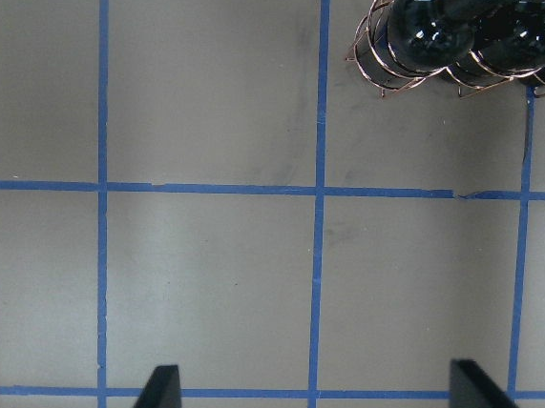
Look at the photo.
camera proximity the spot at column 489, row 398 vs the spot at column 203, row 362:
spot at column 489, row 398
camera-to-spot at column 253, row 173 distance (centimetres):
50
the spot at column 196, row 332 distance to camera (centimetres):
51
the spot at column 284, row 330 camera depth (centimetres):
51
